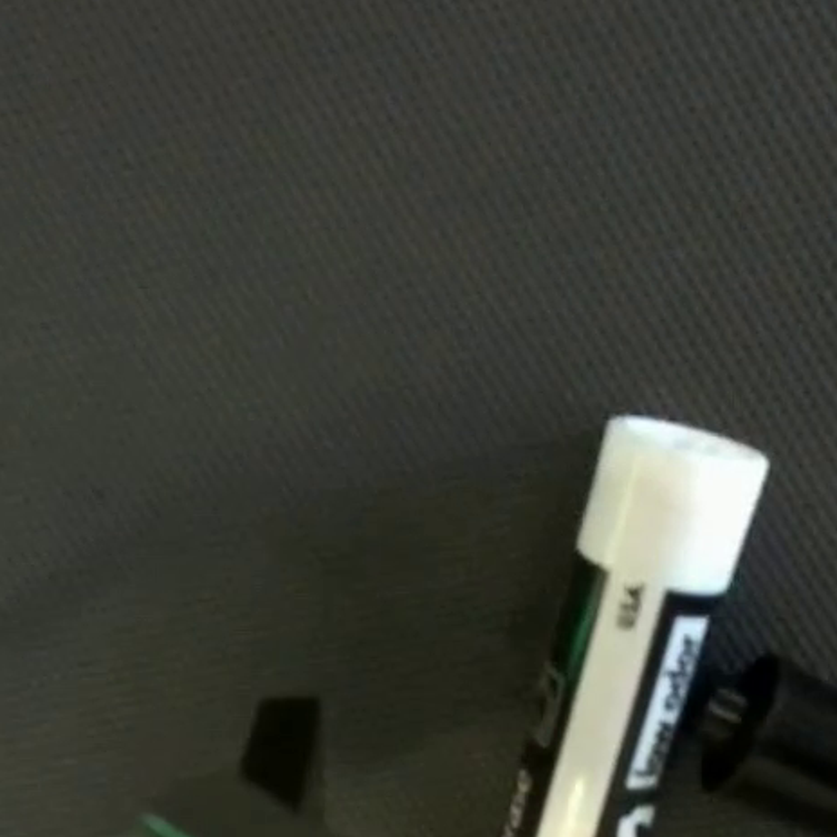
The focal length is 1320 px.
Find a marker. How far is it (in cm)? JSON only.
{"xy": [677, 480], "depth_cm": 13.9}
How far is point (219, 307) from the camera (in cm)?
16.0
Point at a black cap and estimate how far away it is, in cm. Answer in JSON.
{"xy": [805, 754], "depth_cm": 16.0}
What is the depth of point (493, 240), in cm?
15.5
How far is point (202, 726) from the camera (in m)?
0.173
